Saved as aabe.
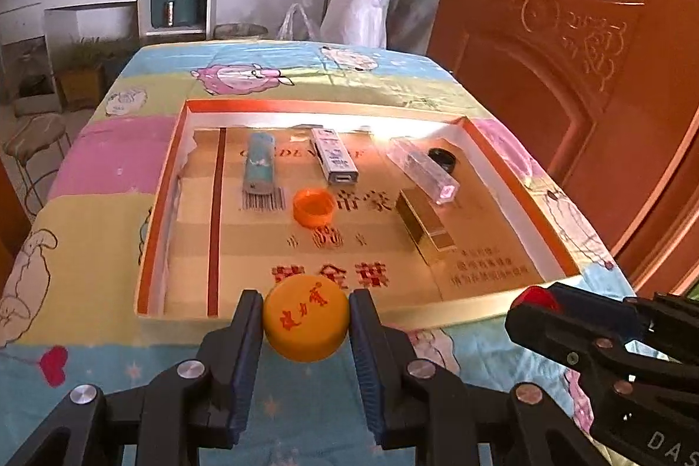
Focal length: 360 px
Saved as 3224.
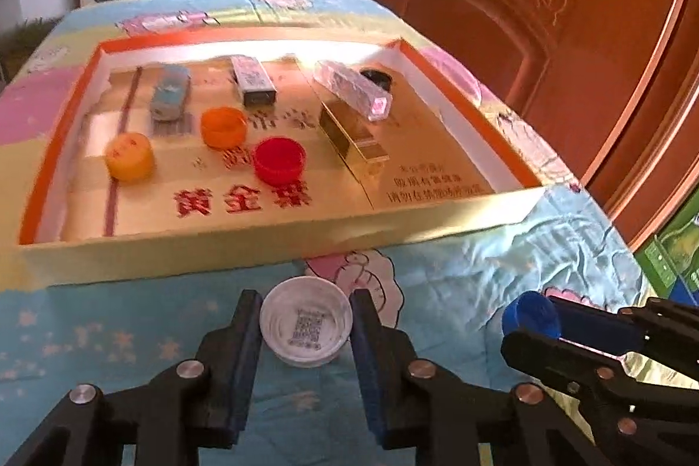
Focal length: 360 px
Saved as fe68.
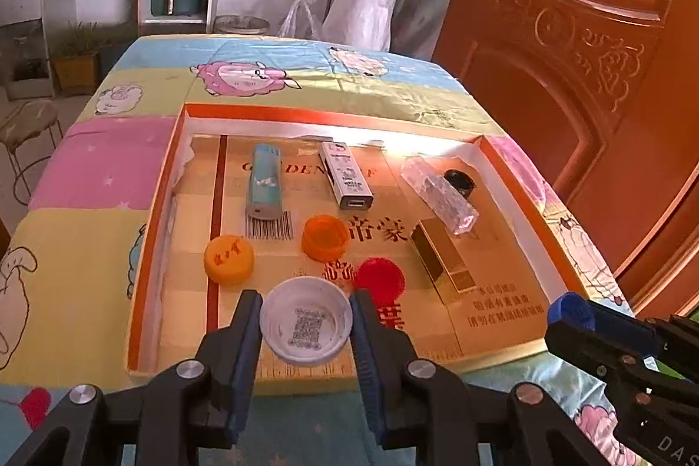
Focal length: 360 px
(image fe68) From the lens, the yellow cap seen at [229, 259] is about 20.2 cm away.
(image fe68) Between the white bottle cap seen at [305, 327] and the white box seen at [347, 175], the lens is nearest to the white bottle cap.
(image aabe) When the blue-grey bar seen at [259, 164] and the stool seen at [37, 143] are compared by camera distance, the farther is the stool.
